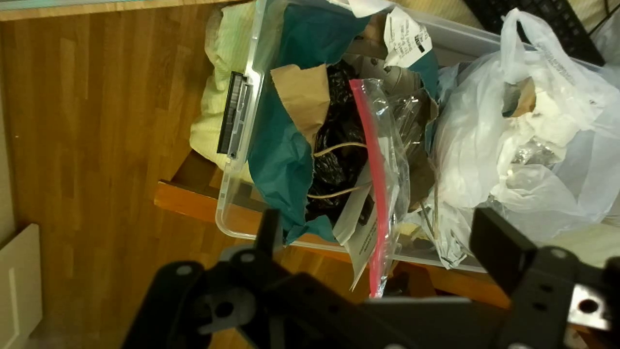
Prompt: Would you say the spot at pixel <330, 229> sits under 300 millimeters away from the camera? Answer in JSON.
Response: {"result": false}

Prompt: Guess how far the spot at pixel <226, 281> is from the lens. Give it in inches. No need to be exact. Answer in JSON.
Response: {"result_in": 4}

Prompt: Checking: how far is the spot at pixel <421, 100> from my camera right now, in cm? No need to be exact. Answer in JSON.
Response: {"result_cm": 50}

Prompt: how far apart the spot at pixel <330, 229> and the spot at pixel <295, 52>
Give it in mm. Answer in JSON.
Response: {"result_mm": 275}

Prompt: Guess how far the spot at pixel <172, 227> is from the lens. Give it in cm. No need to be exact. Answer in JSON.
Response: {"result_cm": 199}

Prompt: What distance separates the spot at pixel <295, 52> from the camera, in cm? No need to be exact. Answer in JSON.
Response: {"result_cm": 49}

